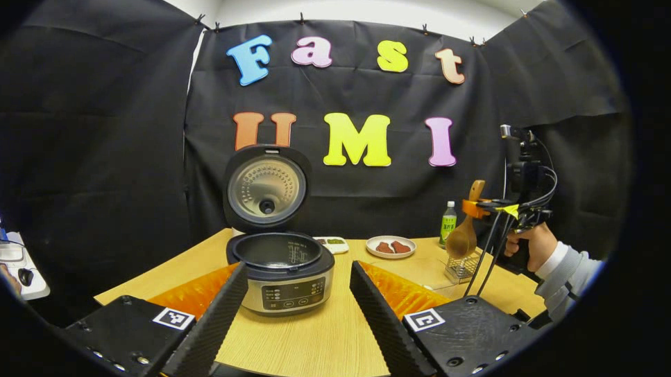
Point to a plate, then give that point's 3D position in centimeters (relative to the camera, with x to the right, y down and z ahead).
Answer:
(391, 247), at (22.3, 26.5, 83.1)

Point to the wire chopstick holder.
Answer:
[461,267]

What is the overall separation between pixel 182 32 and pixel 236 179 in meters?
1.088

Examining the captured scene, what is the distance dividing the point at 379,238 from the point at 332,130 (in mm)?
619

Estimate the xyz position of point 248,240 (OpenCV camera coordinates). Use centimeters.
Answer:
(-19.5, 13.7, 46.1)

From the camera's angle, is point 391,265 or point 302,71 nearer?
point 391,265

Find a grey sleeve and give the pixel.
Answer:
(563, 264)

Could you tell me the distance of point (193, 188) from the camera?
93.5 cm

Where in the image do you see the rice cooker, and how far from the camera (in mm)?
(282,275), 341 mm

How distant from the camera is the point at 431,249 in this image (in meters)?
0.821

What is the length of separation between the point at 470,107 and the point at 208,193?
4.992 ft

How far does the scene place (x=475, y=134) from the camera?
1030 millimetres

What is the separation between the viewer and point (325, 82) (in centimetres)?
101.0

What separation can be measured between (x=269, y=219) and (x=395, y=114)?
899 mm

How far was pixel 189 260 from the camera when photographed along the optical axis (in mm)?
538

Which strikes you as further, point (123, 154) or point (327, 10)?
point (327, 10)

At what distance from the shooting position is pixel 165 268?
0.445 meters

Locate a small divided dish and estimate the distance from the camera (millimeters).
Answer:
(332, 242), 853 millimeters

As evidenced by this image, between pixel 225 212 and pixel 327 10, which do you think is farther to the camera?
pixel 327 10

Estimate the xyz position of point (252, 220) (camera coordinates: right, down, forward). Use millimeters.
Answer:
(-196, 90, 495)

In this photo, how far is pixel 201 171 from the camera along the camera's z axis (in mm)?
939

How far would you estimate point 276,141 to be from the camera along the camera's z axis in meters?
1.012

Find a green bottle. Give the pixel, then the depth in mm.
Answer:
(447, 223), 793 mm
